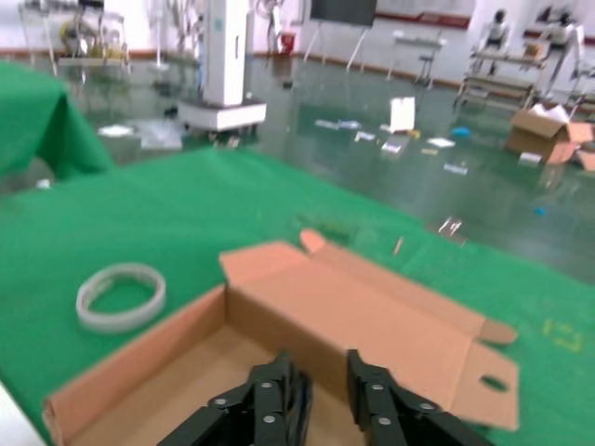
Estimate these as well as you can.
Could you tell me how far apart the spot at pixel (556, 155) and the spot at pixel (291, 258) really are? approx. 402.0 cm
How much distance separates the camera from the spot at pixel (556, 155)? approx. 352.9 cm
please estimate depth for the spot at pixel (550, 403) approx. 35.8 cm
